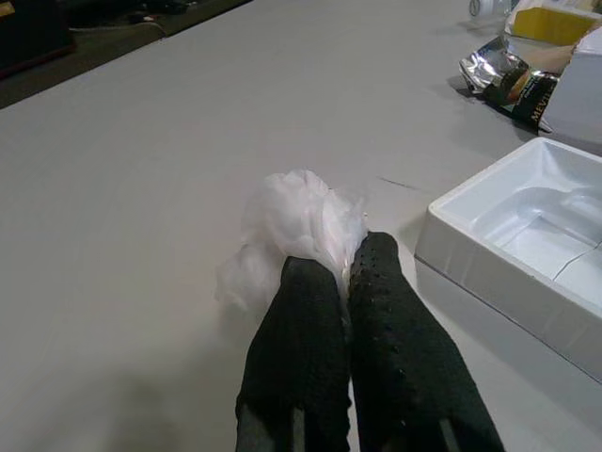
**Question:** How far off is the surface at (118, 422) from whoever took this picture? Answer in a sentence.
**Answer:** The surface at (118, 422) lies at roughly 152 millimetres from the camera.

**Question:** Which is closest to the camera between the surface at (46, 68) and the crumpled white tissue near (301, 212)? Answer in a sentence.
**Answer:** Of the surface at (46, 68) and the crumpled white tissue near (301, 212), the one in front from the camera's view is the crumpled white tissue near (301, 212).

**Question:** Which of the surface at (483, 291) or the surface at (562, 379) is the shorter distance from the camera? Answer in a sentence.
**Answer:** Of the surface at (562, 379) and the surface at (483, 291), the one nearer the lens is the surface at (562, 379).

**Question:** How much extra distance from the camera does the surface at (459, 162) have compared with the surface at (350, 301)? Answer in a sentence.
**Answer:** In this image, the surface at (459, 162) is behind the surface at (350, 301) by roughly 179 millimetres.

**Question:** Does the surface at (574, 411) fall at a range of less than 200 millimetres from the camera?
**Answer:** yes

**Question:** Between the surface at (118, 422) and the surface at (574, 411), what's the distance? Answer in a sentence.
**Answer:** The estimated distance from the surface at (574, 411) to the surface at (118, 422) is 174 millimetres.

